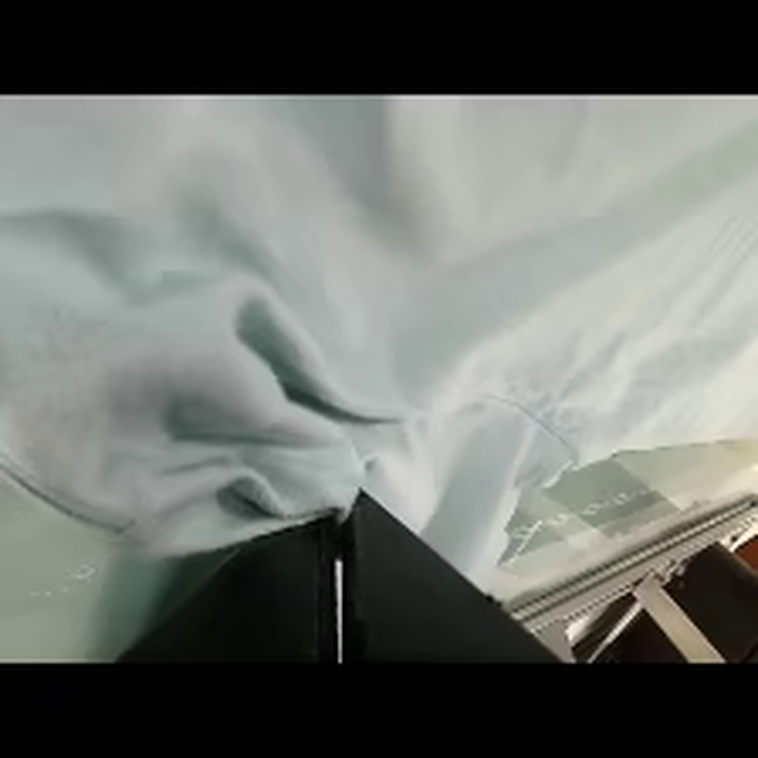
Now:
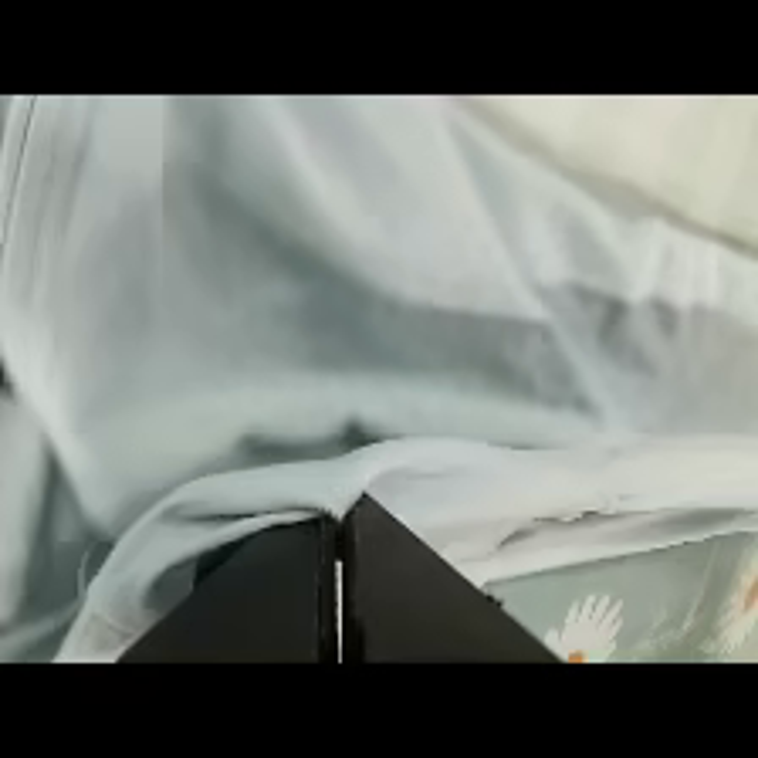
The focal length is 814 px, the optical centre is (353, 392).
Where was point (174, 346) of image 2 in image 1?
out of view
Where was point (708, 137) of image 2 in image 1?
out of view
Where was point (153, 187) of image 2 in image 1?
out of view
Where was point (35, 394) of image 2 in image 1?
out of view
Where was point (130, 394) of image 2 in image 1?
out of view
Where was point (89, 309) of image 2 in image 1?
out of view
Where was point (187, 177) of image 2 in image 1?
out of view
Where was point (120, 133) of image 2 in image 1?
out of view
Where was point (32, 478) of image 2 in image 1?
out of view
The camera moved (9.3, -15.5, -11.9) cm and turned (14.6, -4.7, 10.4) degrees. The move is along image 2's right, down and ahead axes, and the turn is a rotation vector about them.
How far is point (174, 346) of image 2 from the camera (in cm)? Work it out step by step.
In image 1: out of view, so can't triangulate
Depth: about 24.0 cm
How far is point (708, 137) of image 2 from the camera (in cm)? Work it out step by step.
In image 1: out of view, so can't triangulate
Depth: about 40.0 cm
